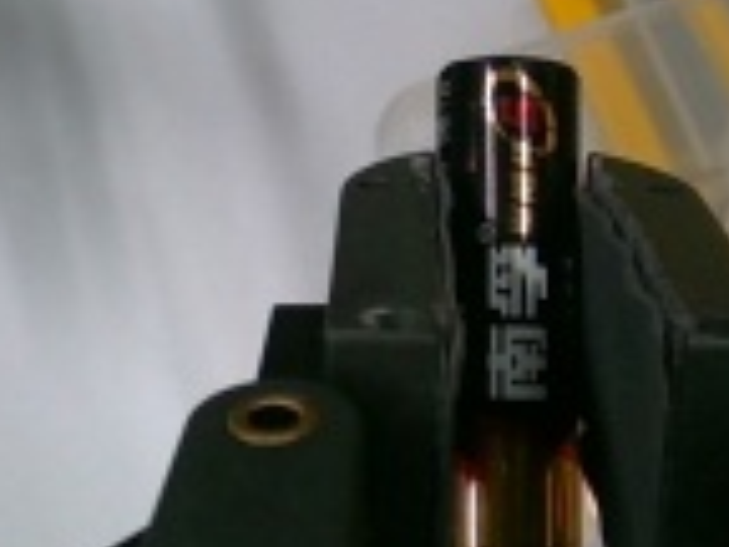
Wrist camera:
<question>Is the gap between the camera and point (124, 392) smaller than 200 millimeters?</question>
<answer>No.</answer>
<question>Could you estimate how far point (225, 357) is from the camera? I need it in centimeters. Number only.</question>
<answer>38.0</answer>
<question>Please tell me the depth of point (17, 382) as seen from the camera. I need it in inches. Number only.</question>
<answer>15.1</answer>
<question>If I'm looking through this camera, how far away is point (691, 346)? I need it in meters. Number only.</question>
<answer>0.073</answer>
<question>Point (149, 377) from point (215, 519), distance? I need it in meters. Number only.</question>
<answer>0.325</answer>
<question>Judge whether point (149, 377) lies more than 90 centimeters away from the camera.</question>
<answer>No.</answer>
